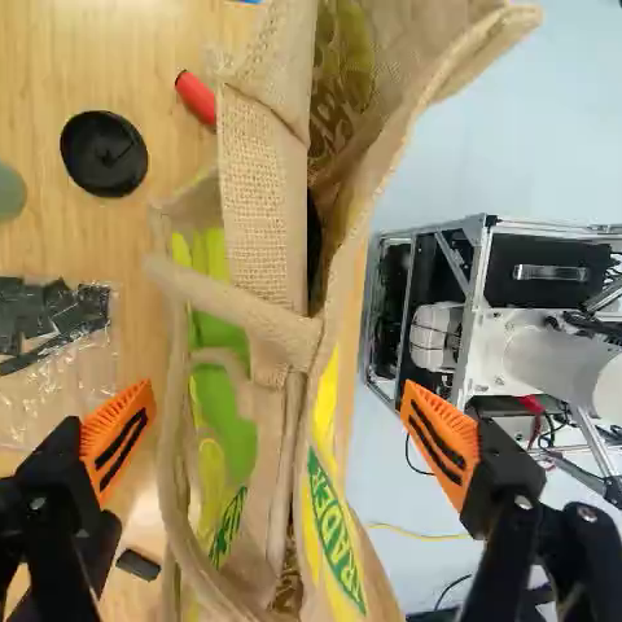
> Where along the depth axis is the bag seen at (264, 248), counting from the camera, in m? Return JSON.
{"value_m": 0.117}
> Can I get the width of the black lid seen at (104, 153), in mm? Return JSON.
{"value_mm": 90}
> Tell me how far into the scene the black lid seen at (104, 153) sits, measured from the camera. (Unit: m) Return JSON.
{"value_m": 0.343}
